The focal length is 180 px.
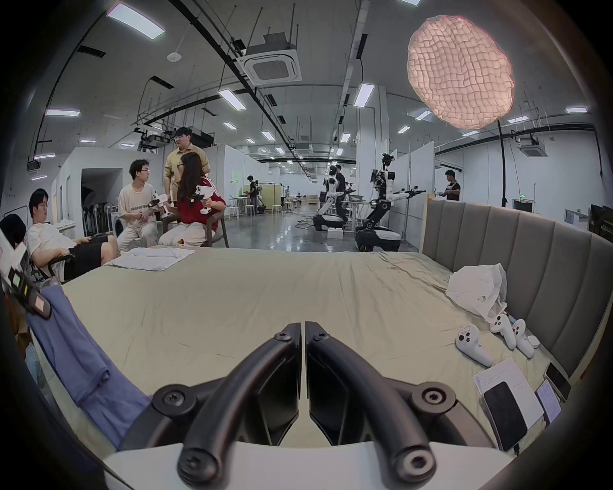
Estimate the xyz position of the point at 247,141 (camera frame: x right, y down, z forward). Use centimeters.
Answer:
(-255.0, -453.8, 678.7)

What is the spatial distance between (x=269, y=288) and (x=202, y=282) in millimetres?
277

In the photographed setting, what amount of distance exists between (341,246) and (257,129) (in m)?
6.640

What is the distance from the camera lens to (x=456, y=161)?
217.75 inches

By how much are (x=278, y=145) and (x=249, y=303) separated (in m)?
8.024

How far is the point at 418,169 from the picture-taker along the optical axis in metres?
2.521

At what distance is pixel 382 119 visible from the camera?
4.875 metres

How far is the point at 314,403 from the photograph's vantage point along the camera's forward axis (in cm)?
7.7

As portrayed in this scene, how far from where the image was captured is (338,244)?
3.105 metres

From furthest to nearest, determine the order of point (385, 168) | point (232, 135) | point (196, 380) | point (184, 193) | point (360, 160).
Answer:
point (232, 135), point (360, 160), point (385, 168), point (184, 193), point (196, 380)

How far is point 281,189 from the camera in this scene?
688.8cm

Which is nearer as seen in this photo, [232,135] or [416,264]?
[416,264]

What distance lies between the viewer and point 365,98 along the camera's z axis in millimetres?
3361

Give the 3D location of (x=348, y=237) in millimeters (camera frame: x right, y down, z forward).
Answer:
(833, -157, 3557)

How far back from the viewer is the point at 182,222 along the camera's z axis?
139.5 cm

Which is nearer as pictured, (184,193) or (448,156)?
(184,193)

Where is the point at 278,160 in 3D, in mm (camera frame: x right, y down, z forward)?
(-1179, -3514, 6950)

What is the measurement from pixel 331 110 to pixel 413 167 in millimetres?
4923

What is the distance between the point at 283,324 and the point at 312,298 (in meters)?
0.156

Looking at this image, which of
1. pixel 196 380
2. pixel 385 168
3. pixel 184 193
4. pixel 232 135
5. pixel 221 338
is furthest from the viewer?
pixel 232 135

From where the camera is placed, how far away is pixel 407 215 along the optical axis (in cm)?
315.0

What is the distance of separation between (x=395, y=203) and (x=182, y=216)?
3.984 meters

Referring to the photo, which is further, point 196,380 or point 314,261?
point 314,261
